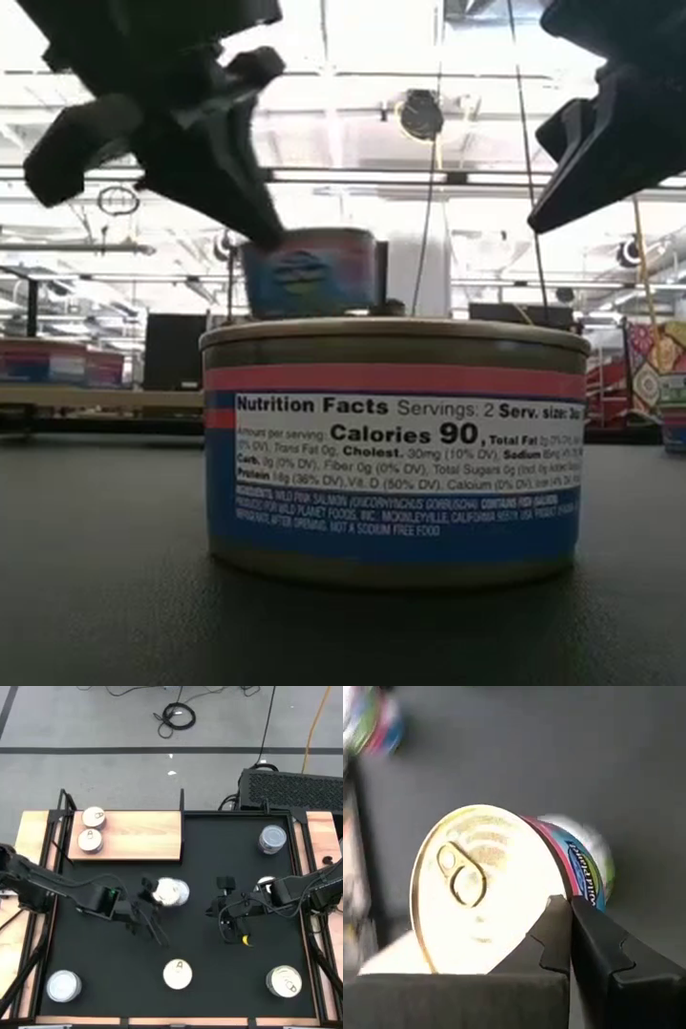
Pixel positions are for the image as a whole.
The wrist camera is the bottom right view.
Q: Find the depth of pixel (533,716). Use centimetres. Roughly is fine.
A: Estimated at 30 centimetres.
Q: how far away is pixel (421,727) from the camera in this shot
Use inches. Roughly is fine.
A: I'd say 17 inches.
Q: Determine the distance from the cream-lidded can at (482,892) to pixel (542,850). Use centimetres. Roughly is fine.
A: 3 centimetres or so.
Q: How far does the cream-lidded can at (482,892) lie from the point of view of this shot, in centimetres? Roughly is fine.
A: About 13 centimetres from the camera.
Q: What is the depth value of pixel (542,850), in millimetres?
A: About 118 millimetres.
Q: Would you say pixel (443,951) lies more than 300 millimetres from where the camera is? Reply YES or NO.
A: NO
